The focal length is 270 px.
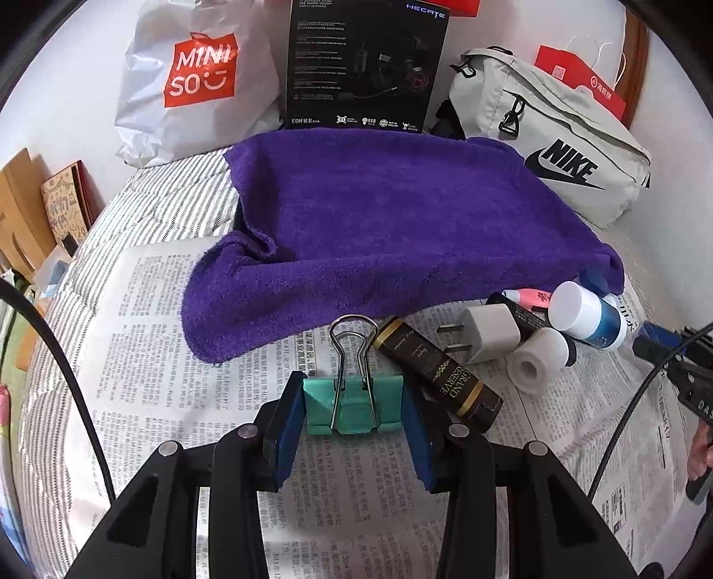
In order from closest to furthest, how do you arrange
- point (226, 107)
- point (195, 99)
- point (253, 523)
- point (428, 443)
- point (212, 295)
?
point (253, 523), point (428, 443), point (212, 295), point (195, 99), point (226, 107)

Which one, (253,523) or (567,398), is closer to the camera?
(253,523)

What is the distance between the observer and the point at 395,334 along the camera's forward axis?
0.141 m

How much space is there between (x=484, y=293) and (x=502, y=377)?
0.056 meters

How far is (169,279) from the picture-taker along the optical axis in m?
0.155

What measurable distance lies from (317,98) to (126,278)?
0.329m

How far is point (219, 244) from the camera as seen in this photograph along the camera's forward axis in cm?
12.5

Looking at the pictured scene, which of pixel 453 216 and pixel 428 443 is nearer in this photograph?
pixel 428 443

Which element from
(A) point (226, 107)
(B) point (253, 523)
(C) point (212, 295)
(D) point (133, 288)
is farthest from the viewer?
(A) point (226, 107)

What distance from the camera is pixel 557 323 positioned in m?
0.150

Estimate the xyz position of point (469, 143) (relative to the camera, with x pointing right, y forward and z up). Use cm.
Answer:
(14.7, 27.7, 21.0)

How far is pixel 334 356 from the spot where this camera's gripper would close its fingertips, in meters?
0.017

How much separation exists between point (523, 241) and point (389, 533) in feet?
0.826

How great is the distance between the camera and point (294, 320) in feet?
0.453

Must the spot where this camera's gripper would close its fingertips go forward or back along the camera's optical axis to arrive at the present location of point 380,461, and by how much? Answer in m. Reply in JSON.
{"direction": "back", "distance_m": 0.022}

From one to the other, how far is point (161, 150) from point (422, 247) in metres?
0.341

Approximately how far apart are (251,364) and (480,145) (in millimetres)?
362

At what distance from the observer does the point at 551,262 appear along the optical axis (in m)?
0.155

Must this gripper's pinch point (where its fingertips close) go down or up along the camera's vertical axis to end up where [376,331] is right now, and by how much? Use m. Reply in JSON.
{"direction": "up", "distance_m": 0.024}

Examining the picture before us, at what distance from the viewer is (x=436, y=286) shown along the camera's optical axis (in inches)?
5.76

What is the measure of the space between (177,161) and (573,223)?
19.26 inches

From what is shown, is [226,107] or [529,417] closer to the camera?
[529,417]

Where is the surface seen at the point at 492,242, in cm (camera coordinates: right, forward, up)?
(11.9, 20.7, 5.7)

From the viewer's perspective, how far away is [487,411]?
0.386 ft

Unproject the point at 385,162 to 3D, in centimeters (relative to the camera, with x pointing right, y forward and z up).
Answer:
(3.6, 26.5, 15.9)

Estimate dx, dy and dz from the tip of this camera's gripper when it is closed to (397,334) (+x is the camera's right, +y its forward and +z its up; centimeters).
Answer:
(2.4, 1.0, 2.2)

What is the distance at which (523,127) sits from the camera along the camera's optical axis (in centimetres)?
26.0
